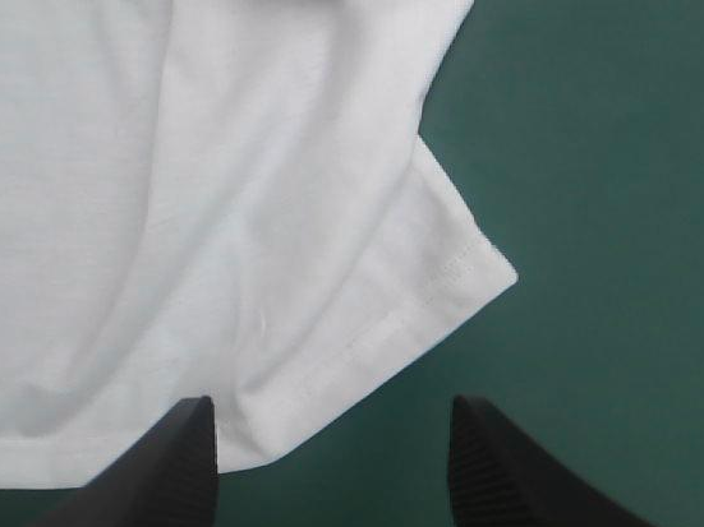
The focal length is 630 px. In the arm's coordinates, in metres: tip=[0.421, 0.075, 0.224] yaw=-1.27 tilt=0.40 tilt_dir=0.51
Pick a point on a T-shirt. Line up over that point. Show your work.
T-shirt: pixel (184, 198)
Going straight down, the gripper lands at: (351, 366)
Gap right in the image: about -0.069 m
Gap up in the image: about 0.067 m
Image right, in the arm's axes = (cos(yaw), sin(yaw)) = (cos(-1.27), sin(-1.27)) = (0.296, -0.955)
Image up, in the arm's axes = (-sin(yaw), cos(yaw)) = (0.955, 0.296)
Move = gap right * image right + gap up * image up = -0.069 * (0.296, -0.955) + 0.067 * (0.955, 0.296) = (0.044, 0.086) m
Goal = tip + move = (0.421, 0.075) + (0.044, 0.086) = (0.465, 0.161) m
Distance to move = sqrt(0.044^2 + 0.086^2) = 0.097 m
Lined up already (within 0.02 m)? 0.097 >= 0.02, so no
